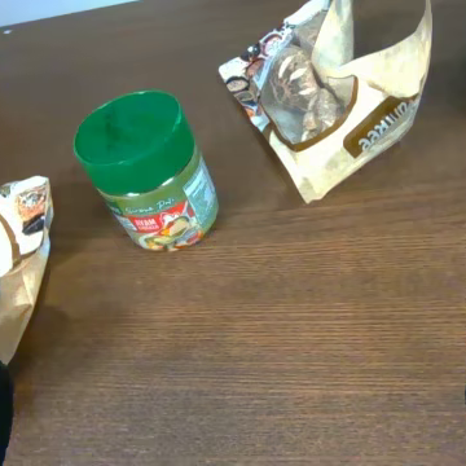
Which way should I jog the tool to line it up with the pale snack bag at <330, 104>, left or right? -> Right
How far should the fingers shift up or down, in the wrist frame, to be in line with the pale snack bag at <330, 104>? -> Up: 24mm
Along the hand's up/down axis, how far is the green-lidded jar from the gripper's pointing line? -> Up: 14mm
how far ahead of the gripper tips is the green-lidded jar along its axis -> 155mm
